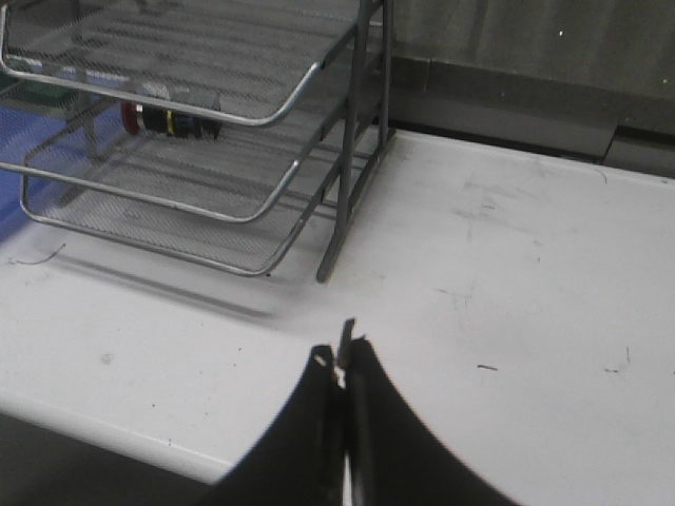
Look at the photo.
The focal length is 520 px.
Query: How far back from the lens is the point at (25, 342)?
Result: 15.6 in.
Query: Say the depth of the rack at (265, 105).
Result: Around 14.5 in.
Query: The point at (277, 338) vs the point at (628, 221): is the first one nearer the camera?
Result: yes
